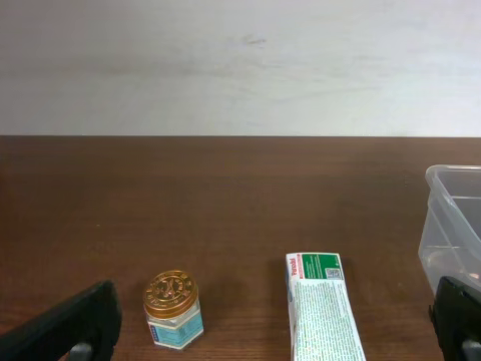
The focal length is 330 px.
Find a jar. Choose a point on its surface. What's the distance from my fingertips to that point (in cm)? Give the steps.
Where the fingertips would meet: at (275, 296), depth: about 9.5 cm
Jar: at (170, 296), depth: about 24.2 cm
Forward = object depth - fingertip depth = 24.2 - 9.5 = 14.7 cm
Right of the fingertips: about -8.0 cm
Down from the fingertips: about 5.2 cm
Straight-line distance = sqrt(forward^2 + right^2 + down^2) = sqrt(14.7^2 + (-8.0)^2 + 5.2^2) = 17.5 cm
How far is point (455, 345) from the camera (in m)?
0.085
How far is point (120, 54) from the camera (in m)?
0.561
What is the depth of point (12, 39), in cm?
55.1
